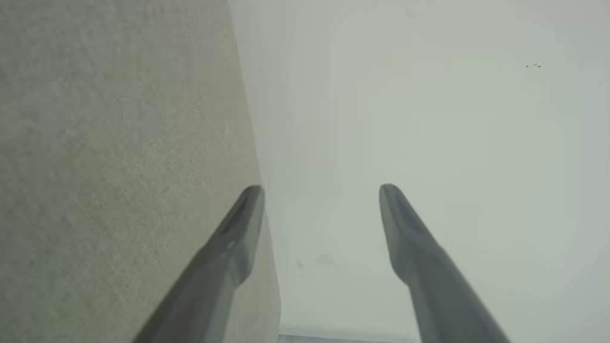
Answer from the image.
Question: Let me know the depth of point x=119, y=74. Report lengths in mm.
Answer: Looks like 169 millimeters.

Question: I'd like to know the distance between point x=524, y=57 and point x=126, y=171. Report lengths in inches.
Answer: Just about 26.3 inches.

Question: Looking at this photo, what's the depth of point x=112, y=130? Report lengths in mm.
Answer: Its depth is about 166 millimeters.

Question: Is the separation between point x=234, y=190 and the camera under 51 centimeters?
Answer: Yes.

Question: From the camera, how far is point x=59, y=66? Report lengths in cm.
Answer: That's 13.5 centimeters.

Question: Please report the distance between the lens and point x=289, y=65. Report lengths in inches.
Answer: I'd say 23.2 inches.

